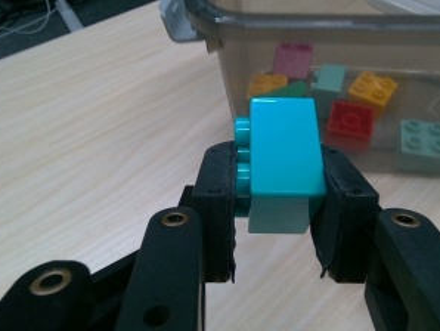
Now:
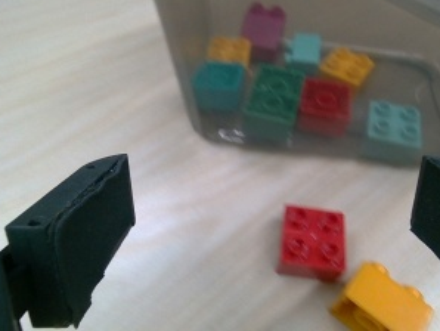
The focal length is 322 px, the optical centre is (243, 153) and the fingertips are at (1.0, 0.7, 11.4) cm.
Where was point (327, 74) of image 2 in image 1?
[355, 97]
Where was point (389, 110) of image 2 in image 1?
[418, 126]
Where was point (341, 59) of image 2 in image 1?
[367, 83]
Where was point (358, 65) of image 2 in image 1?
[382, 87]
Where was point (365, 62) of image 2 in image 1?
[389, 84]
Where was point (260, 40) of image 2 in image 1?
[292, 72]
